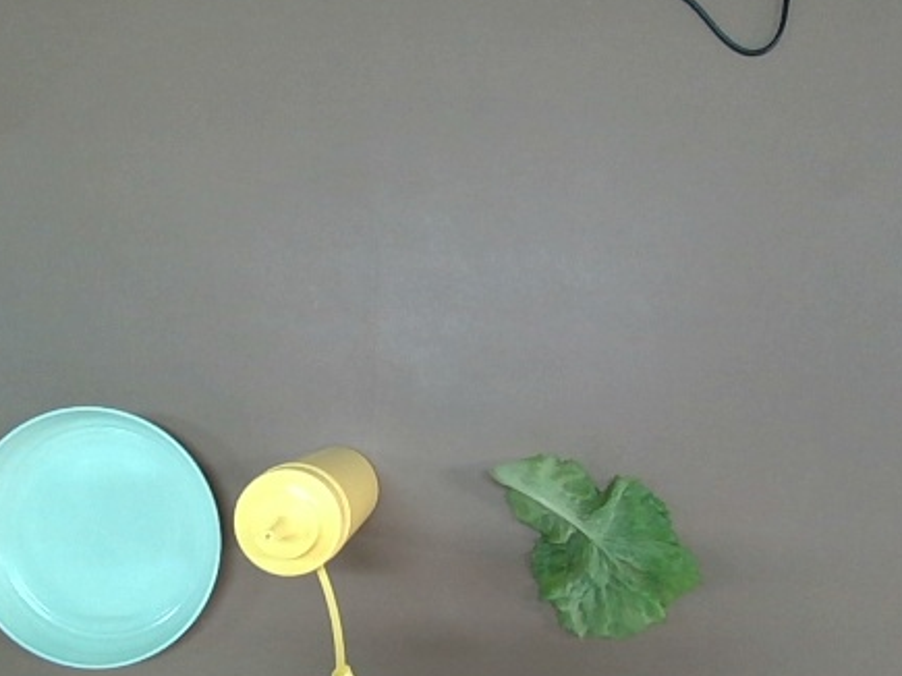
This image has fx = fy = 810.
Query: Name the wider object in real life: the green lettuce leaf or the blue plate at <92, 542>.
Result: The blue plate.
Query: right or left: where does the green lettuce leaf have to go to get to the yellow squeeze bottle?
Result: Left.
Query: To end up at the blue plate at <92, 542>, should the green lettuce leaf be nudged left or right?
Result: Left.
